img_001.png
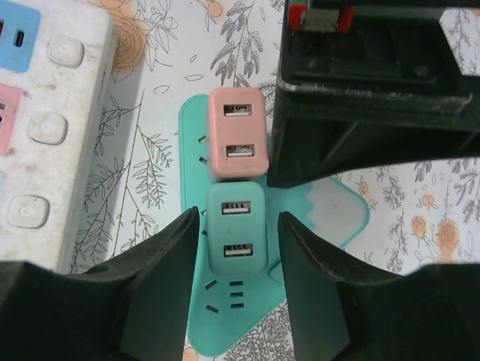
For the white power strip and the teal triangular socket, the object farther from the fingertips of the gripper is the white power strip.
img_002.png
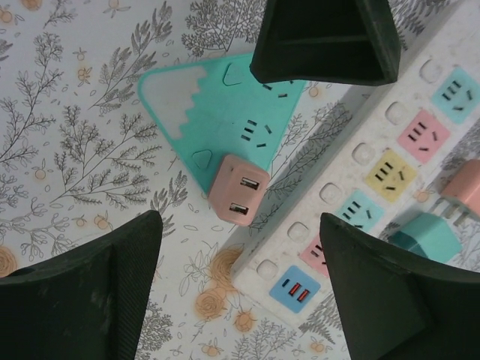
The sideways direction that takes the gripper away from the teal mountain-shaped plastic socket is right.
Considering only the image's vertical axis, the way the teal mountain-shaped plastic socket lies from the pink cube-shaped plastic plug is up.
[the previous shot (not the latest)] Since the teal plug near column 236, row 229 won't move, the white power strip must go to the right in the image to meet it.
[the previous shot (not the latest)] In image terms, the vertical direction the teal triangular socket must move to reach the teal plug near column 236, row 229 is up.
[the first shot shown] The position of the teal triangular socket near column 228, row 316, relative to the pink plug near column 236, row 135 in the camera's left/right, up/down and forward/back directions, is 0.005 m to the left, 0.096 m down and 0.037 m forward.
